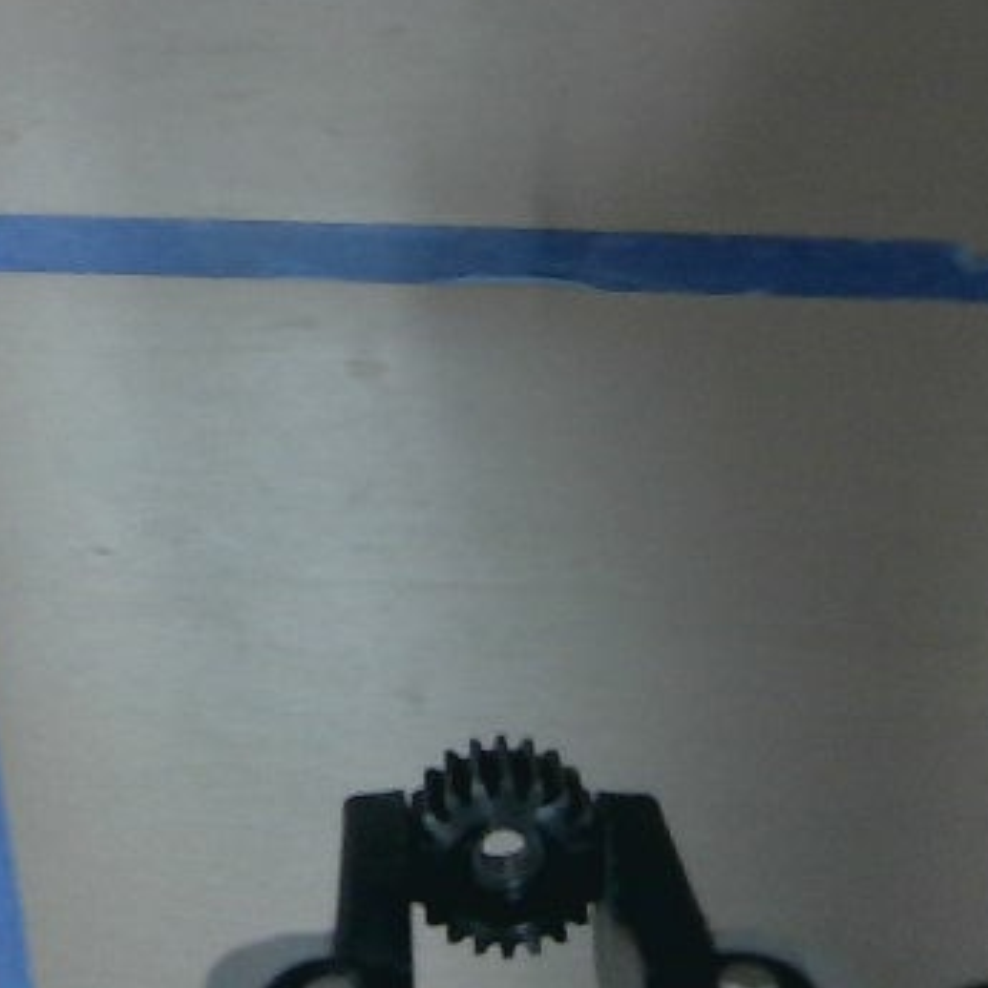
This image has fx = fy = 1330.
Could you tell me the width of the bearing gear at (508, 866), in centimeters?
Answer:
Around 2.0 centimeters across.
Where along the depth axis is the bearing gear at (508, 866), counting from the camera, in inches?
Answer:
I'd say 5.7 inches.
